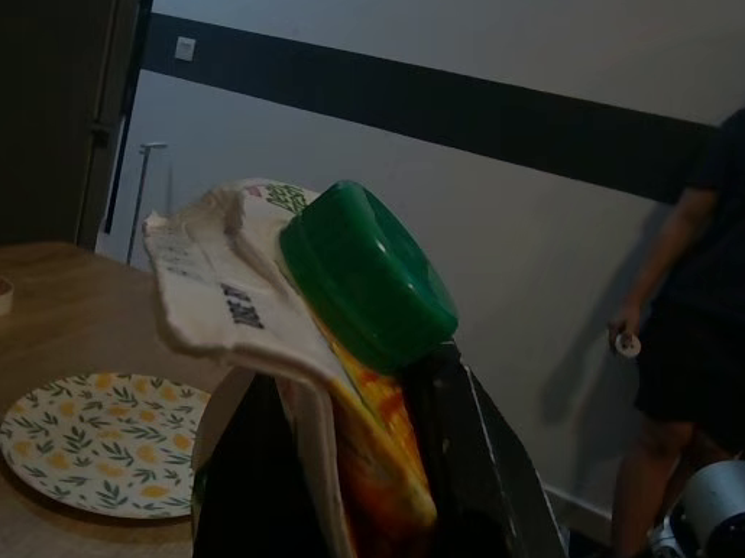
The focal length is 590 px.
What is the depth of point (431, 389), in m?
0.074
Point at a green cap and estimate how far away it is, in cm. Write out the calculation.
Location: (365, 278)
Opposite edges: (310, 204), (423, 354)
Apparent span = sqrt((423 - 310)^2 + (354 - 204)^2) = 188 px
Real span: about 2.4 cm
Depth = focal length * real span / apparent span = 590 * 2.4 / 188 = 7.5 cm
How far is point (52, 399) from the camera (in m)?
0.441
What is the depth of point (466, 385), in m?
0.077
